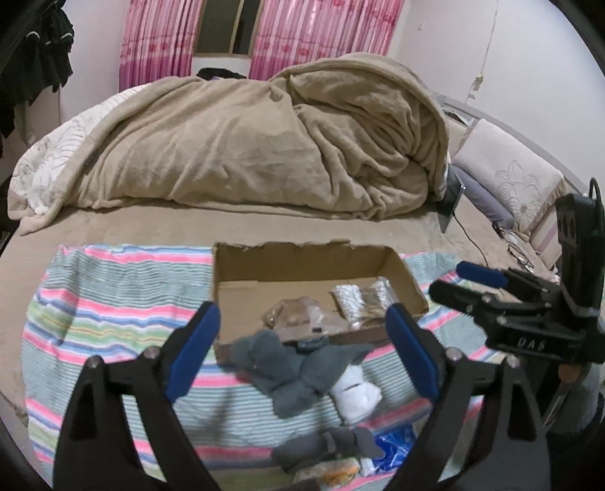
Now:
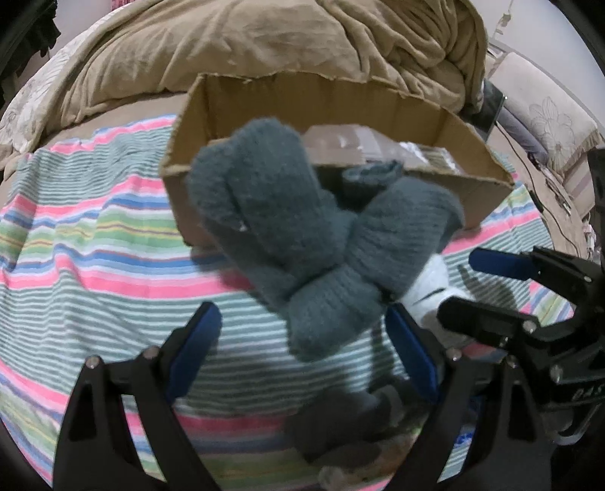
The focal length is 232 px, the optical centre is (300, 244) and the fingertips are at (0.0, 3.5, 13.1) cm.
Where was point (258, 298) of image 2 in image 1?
[257, 387]
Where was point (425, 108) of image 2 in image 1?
[372, 251]
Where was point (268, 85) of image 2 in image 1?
[259, 251]
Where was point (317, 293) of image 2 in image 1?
[286, 390]
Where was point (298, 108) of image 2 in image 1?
[277, 264]
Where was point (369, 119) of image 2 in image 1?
[327, 267]
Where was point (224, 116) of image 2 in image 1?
[229, 269]
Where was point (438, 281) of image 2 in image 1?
[355, 380]
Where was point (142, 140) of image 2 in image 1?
[169, 271]
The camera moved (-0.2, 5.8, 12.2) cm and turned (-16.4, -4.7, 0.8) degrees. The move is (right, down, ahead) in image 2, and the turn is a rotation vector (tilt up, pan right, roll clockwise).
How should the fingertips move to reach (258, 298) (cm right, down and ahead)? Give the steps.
In image 1: (257, 387)
Lens distortion: too large to triangulate
Depth ≈ 13.0 cm
Right of the camera ≈ -2.5 cm
Down from the camera ≈ 3.1 cm
Offset = (right, down, depth) - fingertips = (-2.5, 3.1, 13.0) - (0.0, 3.5, 13.1) = (-2.5, -0.4, -0.1) cm
Would the fingertips close on that exact spot? maybe
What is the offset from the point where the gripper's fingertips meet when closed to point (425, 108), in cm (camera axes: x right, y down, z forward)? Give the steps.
In image 1: (372, 251)
Lens distortion: too large to triangulate
Depth ≈ 18.5 cm
Right of the camera ≈ 12.9 cm
Down from the camera ≈ -14.1 cm
Offset = (right, down, depth) - fingertips = (12.9, -14.1, 18.5) - (0.0, 3.5, 13.1) = (12.9, -17.6, 5.4) cm
Would the fingertips close on that exact spot? no
